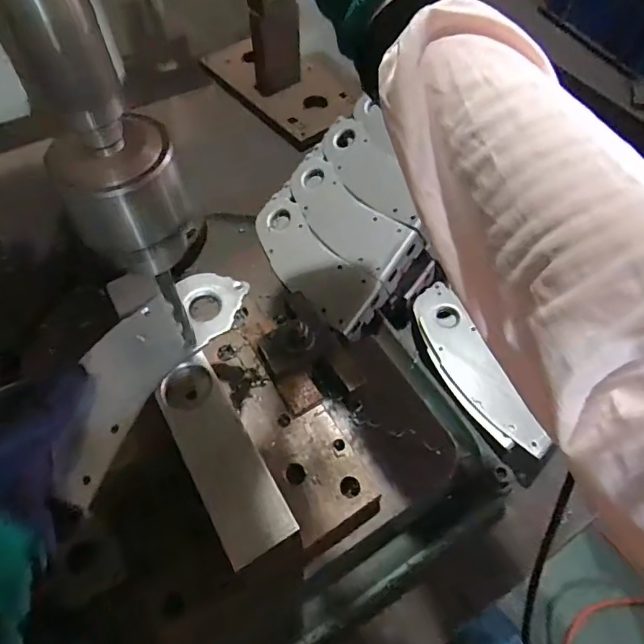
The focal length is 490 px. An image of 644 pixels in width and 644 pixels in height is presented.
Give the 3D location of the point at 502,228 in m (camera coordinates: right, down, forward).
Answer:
(0.077, -0.041, 0.209)

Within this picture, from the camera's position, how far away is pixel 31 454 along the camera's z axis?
278mm

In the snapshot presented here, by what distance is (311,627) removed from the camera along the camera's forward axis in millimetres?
397

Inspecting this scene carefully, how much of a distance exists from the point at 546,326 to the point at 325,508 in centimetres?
23.6

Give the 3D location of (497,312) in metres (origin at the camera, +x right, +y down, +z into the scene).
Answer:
(0.082, -0.006, 0.235)

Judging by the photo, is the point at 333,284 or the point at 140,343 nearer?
the point at 140,343

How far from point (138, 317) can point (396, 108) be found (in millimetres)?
223

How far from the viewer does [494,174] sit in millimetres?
206

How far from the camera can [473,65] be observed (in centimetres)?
20.9

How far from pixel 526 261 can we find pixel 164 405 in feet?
0.76

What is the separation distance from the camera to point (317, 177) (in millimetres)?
545

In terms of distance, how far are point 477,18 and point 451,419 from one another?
348 mm

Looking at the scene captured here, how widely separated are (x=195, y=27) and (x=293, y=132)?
1.783 ft

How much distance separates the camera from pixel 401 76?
0.22 meters

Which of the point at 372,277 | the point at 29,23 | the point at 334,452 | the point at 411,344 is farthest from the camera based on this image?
the point at 411,344

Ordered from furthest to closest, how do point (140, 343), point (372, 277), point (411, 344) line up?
1. point (411, 344)
2. point (372, 277)
3. point (140, 343)

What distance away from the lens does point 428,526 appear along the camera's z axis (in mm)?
430

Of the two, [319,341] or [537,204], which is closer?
[537,204]

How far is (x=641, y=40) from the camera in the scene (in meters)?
0.79

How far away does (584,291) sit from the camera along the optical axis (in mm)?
189

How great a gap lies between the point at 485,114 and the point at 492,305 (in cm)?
8.8

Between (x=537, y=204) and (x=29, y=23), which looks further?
(x=537, y=204)

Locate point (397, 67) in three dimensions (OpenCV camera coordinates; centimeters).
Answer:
(3.5, -11.9, 21.9)
